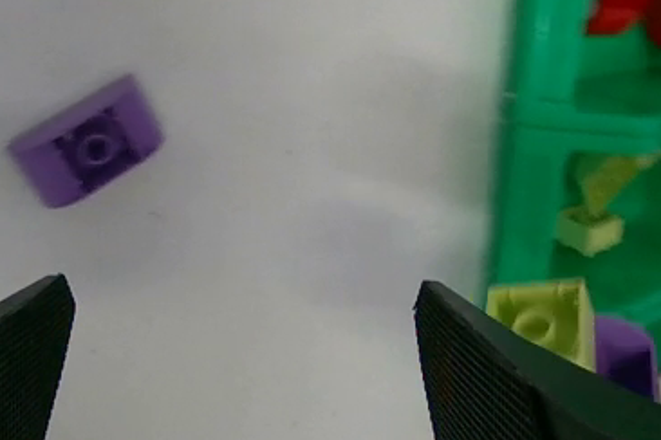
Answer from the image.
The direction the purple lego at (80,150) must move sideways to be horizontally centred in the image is right.
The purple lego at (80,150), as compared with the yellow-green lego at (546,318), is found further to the left in the image.
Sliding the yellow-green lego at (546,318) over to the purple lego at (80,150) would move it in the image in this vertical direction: up.
